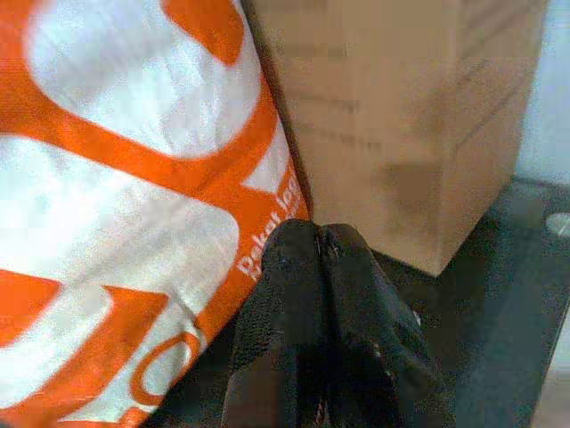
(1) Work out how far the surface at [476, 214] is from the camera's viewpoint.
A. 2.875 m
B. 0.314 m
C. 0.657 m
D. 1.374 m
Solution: B.
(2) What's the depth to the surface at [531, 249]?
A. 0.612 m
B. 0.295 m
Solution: B.
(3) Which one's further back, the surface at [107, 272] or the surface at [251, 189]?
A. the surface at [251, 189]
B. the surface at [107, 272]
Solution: A.
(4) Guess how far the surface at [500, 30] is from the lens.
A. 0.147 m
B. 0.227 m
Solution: B.
